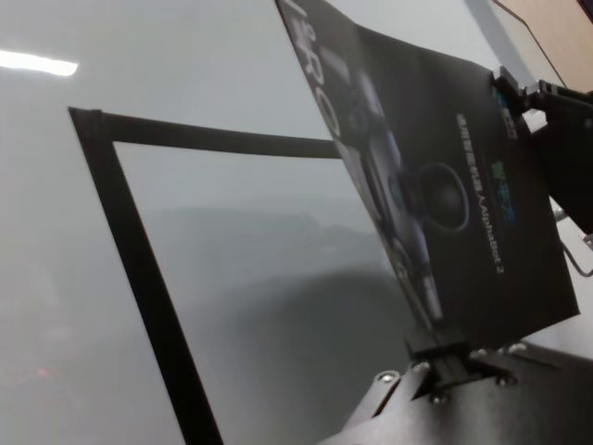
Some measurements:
the spot at (209, 152) vs the spot at (297, 163) nearer = the spot at (209, 152)
d_depth(the spot at (348, 267), the spot at (187, 407)) = 115 millimeters
farther of the spot at (145, 157) and the spot at (124, 424) = the spot at (145, 157)
depth to the spot at (221, 119) = 302 millimeters
Euclidean the spot at (348, 267)–the spot at (221, 119) = 109 millimeters
